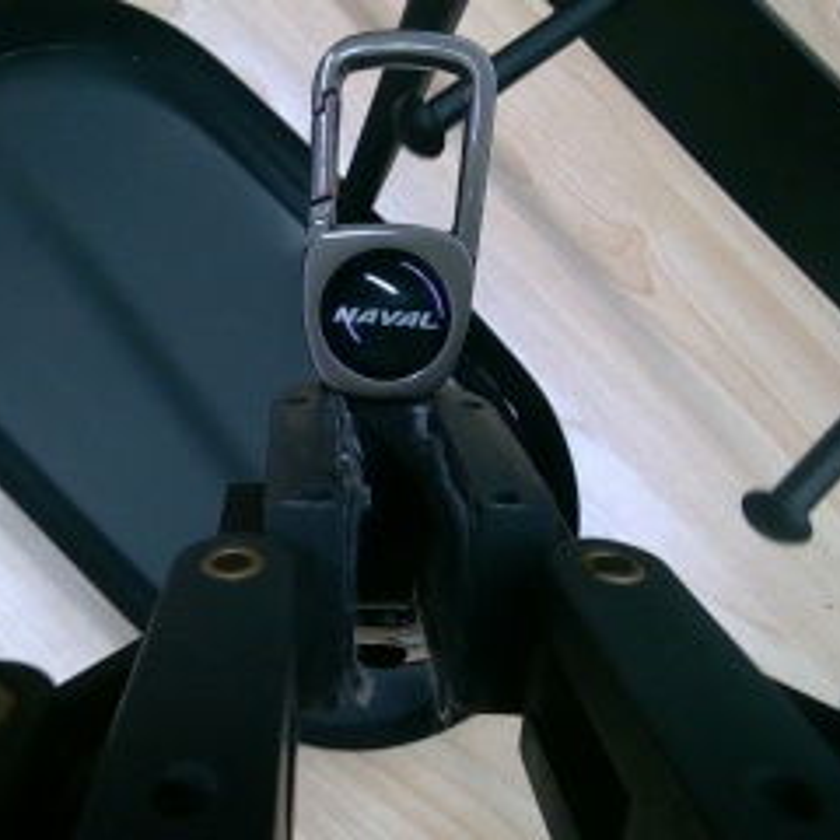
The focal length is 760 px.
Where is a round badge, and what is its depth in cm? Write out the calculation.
Position in the image: (383, 306)
Edges: (386, 250), (386, 379)
Size in the image = 379 - 250 = 129 px
Actual size ≈ 1.6 cm
Distance from the camera = focal length * actual size / size in the image = 760 * 1.6 / 129 = 9.4 cm
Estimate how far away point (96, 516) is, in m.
0.268
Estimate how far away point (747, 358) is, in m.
0.310
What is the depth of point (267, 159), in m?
0.288
